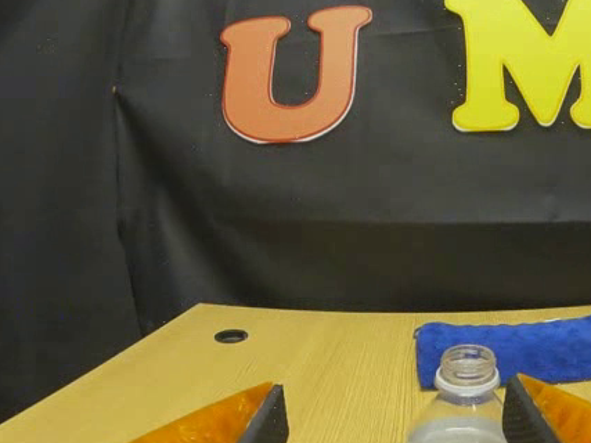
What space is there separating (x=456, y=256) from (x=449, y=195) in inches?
4.00

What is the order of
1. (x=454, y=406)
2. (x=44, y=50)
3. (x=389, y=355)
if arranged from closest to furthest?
1. (x=454, y=406)
2. (x=389, y=355)
3. (x=44, y=50)

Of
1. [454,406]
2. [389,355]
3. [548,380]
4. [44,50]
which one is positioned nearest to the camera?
[454,406]

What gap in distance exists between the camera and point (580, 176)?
0.51 meters

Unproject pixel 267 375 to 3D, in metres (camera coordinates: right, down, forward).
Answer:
(-0.038, 0.196, 0.473)

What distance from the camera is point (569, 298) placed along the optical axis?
560mm

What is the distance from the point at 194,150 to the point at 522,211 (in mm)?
523

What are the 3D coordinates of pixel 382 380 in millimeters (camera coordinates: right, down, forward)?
(87, 196, 443)

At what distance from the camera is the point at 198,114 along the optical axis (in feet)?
2.34

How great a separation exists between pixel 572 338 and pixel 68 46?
0.93m

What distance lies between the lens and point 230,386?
1.478 feet

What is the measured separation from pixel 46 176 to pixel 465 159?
26.12 inches

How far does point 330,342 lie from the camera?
1.839ft

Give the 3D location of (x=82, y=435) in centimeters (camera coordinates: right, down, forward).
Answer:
(-21.5, 22.6, 34.0)

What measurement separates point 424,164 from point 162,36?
0.54 metres

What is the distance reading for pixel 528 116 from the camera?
1.745ft

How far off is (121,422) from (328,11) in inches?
26.99

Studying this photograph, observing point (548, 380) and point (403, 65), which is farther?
point (403, 65)

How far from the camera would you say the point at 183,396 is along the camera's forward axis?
1.411 ft

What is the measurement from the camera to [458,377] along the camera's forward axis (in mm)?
158

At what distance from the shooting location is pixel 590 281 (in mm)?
543

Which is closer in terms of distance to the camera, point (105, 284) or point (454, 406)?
point (454, 406)

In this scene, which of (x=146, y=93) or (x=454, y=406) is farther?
(x=146, y=93)
